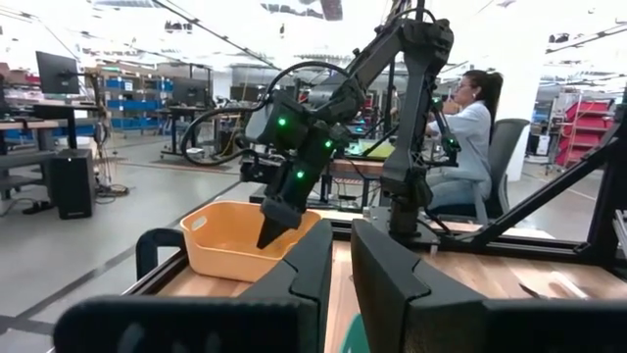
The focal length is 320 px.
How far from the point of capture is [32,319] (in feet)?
5.35

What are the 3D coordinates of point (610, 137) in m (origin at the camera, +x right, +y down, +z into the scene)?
(0.516, -0.072, 0.549)

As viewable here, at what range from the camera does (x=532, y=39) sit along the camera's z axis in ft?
14.59

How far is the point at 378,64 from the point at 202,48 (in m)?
5.74

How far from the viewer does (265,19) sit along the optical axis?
5.26m

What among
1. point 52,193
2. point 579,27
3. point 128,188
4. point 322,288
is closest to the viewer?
point 322,288

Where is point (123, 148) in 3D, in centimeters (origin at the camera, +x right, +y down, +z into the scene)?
(-336.4, -53.2, 551.8)

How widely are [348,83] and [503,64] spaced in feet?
17.01

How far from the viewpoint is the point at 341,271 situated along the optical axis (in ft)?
1.74

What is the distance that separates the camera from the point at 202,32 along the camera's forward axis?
17.554ft

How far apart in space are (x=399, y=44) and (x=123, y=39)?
6.28m

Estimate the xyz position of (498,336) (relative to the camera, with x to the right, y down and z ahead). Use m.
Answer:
(0.021, 0.018, 0.036)

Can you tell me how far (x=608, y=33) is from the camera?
451.2 centimetres

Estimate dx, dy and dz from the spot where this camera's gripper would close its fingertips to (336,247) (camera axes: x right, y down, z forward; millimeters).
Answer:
(30, 114, 507)

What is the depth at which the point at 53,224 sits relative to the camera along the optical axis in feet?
9.25

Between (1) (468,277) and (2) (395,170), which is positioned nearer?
(1) (468,277)

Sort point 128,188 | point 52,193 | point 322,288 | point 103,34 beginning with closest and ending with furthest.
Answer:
1. point 322,288
2. point 52,193
3. point 128,188
4. point 103,34

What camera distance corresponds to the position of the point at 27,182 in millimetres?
3162

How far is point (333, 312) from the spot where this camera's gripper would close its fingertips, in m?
0.34

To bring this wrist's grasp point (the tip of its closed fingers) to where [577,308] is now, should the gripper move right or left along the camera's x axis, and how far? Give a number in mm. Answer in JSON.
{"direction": "right", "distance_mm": 19}

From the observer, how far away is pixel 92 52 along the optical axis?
207.42 inches

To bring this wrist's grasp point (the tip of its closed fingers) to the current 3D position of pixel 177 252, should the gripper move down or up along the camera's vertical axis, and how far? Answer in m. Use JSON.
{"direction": "down", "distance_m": 0.100}

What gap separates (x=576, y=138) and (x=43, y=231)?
6983 mm

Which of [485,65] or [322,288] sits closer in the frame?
[322,288]

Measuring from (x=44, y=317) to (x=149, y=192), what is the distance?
7.896 ft

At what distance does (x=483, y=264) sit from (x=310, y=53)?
5306mm

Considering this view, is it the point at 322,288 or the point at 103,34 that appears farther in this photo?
the point at 103,34
